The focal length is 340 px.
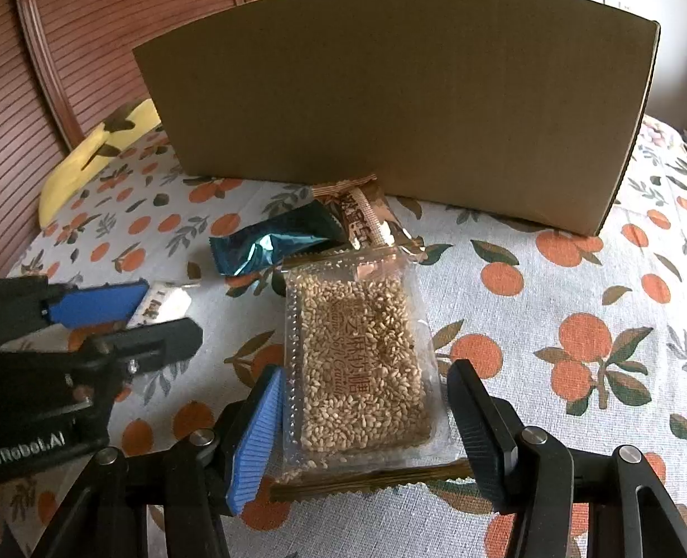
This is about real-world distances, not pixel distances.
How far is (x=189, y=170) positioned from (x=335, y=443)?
0.24 meters

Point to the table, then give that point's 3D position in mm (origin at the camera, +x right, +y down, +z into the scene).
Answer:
[627, 360], at (120, 35, 106)

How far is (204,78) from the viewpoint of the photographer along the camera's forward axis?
0.561 feet

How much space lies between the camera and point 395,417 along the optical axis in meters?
0.09

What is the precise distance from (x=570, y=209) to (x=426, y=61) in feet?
0.33

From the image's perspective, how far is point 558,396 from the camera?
106mm

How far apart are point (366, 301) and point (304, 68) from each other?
0.12 m

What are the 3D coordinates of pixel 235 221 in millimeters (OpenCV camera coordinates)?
(-67, -35, 205)

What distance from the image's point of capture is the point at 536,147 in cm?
13.1

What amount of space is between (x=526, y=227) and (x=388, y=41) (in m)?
0.12

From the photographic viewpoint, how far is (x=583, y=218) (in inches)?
5.71

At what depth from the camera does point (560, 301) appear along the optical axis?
13.2cm

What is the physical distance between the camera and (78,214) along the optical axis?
27.3 cm

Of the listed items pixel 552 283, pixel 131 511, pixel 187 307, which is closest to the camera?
pixel 131 511

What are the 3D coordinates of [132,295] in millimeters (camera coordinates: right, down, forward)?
(-105, 8, 148)

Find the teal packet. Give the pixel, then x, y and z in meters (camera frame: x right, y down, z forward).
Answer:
(273,243), at (-0.035, -0.018, 0.169)

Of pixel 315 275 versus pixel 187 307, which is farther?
pixel 187 307

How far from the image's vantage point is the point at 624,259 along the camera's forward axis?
0.455ft

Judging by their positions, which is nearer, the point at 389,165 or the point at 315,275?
the point at 315,275
